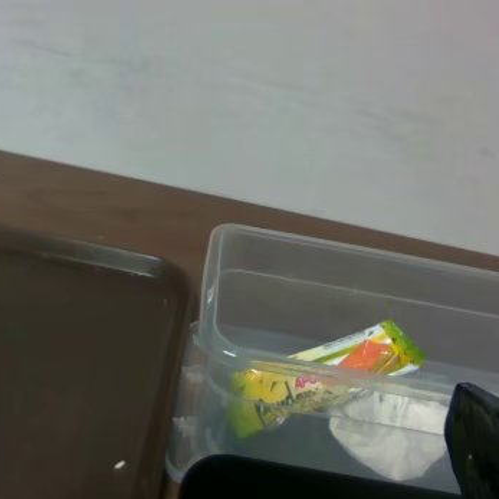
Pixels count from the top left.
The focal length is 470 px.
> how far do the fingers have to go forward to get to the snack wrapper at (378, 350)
About 7.5 inches
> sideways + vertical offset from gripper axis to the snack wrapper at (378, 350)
Right: 4.5 inches; down: 4.6 inches
